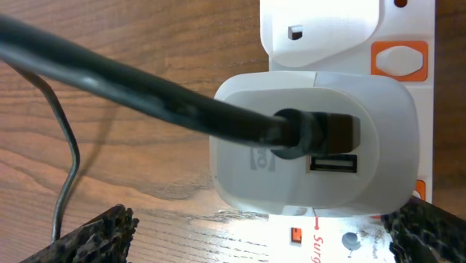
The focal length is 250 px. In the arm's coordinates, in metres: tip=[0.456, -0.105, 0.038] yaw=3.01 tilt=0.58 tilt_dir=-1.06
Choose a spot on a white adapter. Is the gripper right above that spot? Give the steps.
White adapter: at (354, 183)
Going straight down, the gripper lands at: (279, 192)
Gap right in the image ≈ 0.037 m
Gap up in the image ≈ 0.018 m
Image right, in the arm's axes = (cos(yaw), sin(yaw)) = (cos(3.01), sin(3.01)) = (-0.991, 0.131)
Image up, in the arm's axes = (-sin(yaw), cos(yaw)) = (-0.131, -0.991)
Move = gap right × image right + gap up × image up = 0.037 × (-0.991, 0.131) + 0.018 × (-0.131, -0.991) = (-0.039, -0.013) m
Target = tip + move = (0.456, -0.105) + (-0.039, -0.013) = (0.417, -0.118) m
Distance to move = √((-0.039)² + (-0.013)²) = 0.041 m
Lined up (within 0.02 m)? 0.041 ≥ 0.02, so no
